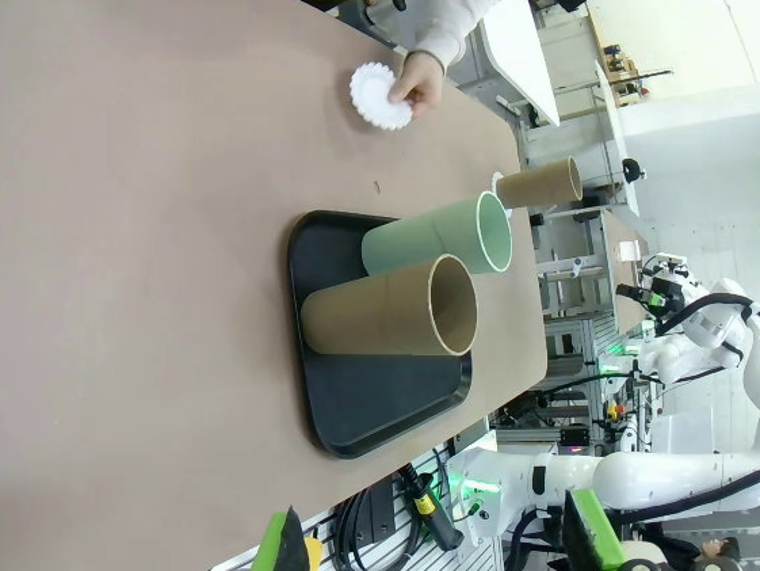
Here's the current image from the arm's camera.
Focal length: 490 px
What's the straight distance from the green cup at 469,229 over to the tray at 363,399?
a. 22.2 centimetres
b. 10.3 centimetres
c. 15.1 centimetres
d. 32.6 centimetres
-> a
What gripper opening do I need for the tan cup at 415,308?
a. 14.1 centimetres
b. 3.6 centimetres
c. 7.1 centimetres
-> c
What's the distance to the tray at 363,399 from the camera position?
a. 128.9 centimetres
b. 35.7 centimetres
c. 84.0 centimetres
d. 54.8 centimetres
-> d
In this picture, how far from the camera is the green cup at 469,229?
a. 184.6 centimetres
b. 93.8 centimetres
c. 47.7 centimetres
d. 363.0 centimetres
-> c
